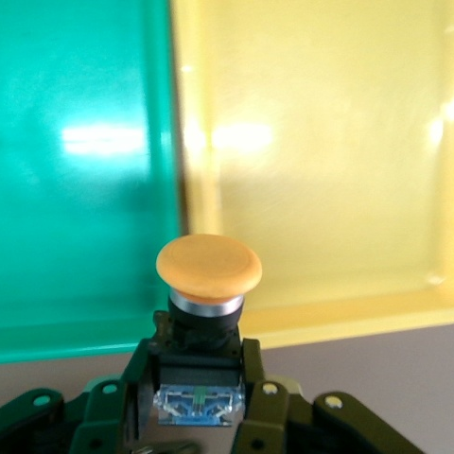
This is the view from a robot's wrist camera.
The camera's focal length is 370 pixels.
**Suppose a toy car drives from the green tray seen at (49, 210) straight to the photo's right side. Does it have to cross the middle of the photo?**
yes

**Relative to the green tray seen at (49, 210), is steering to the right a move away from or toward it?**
away from

